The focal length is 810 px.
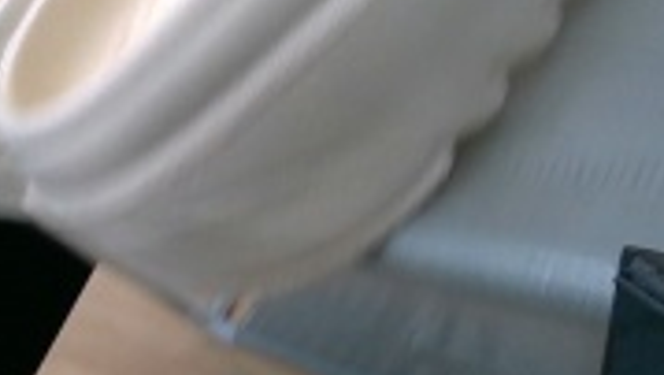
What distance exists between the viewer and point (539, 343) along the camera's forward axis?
34.0cm

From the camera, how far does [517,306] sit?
354 millimetres

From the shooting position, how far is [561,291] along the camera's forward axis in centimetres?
34.3

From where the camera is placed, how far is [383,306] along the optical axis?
39.8cm

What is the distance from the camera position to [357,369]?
1.272 feet

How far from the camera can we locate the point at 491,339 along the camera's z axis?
35.5 cm

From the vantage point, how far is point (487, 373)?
13.65 inches
